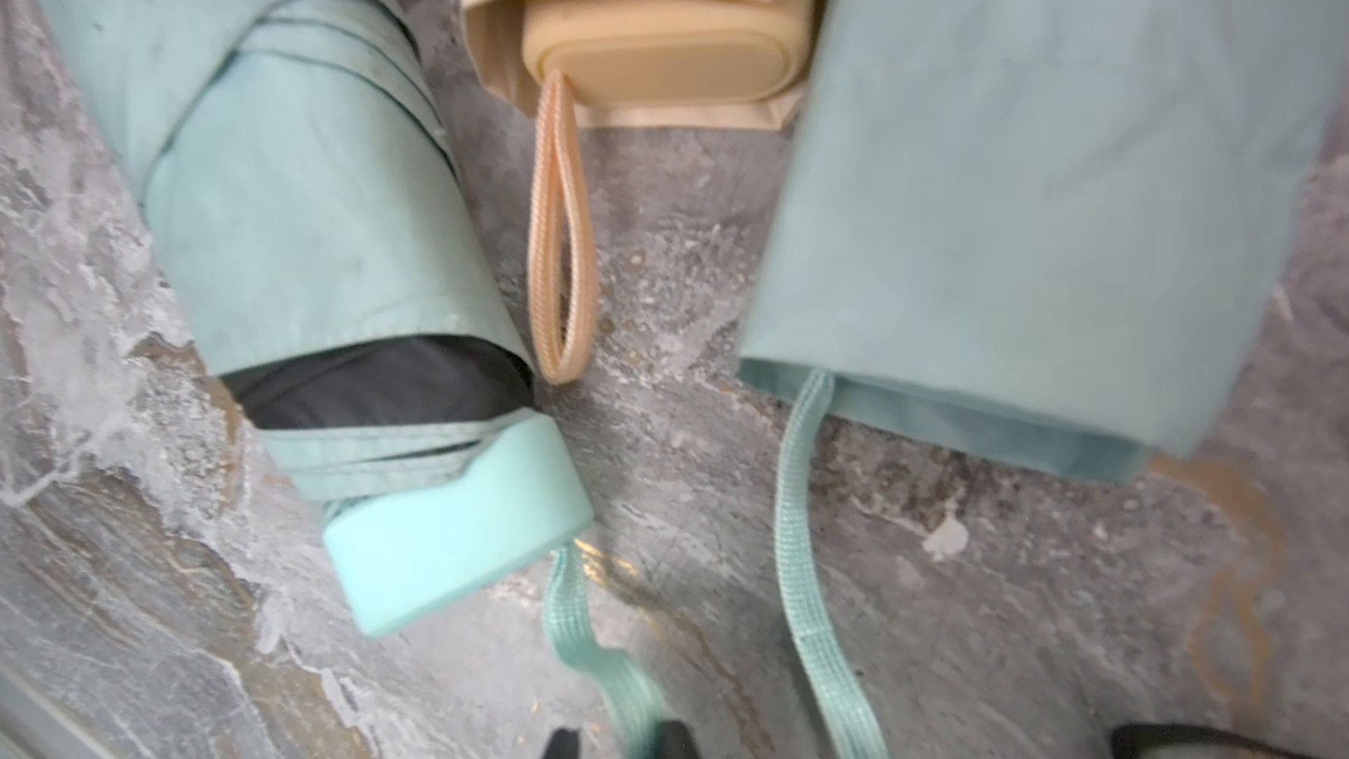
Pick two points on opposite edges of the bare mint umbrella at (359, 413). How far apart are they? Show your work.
Physical size: about 5.3 cm
Endpoints: (270, 454), (520, 340)
Apparent size = sqrt((520 - 270)^2 + (454 - 340)^2) = 275 px
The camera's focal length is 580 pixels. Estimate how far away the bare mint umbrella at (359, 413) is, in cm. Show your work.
Depth = focal length * physical size / apparent size = 580 * 5.3 / 275 = 11.2 cm
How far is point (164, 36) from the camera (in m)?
0.109
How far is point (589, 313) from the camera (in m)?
0.117
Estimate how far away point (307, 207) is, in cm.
10.3
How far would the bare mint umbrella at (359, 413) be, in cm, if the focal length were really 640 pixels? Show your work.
Depth = focal length * physical size / apparent size = 640 * 5.3 / 275 = 12.3 cm
